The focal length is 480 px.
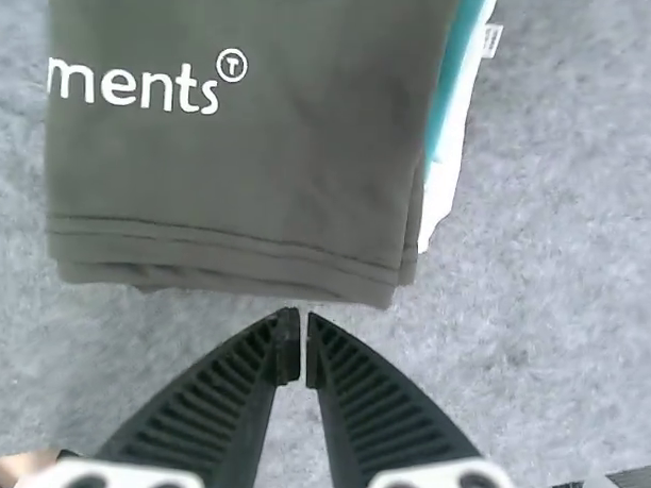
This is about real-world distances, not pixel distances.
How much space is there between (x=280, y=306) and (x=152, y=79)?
0.433 feet

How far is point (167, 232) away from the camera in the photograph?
0.20 m

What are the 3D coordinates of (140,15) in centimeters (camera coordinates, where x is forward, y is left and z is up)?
(17.6, 6.7, 8.3)

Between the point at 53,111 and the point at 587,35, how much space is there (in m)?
0.26

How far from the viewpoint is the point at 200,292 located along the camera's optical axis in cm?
25.5

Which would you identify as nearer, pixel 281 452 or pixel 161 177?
pixel 161 177

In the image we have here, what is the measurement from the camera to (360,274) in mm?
200

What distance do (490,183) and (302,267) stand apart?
0.12 metres

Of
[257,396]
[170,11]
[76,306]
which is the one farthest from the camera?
[76,306]

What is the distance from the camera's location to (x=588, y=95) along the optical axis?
258 millimetres

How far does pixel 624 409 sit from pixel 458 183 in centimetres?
19.9

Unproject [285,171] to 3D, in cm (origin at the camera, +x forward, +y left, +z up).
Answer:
(19.7, 1.6, 3.0)

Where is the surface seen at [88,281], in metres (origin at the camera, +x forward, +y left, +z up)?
(0.194, 0.094, -0.015)

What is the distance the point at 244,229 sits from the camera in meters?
0.20

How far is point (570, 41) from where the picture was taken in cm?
25.0

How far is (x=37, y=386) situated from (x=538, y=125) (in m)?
0.30

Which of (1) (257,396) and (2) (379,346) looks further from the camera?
(2) (379,346)

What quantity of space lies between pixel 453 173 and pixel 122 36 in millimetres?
148

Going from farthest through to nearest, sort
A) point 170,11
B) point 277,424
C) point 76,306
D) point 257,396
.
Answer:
point 277,424 → point 76,306 → point 170,11 → point 257,396

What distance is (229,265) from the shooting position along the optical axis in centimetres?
20.3

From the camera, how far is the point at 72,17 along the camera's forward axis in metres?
0.17

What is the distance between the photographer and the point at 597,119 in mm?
263

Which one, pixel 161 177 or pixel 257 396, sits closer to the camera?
pixel 257 396
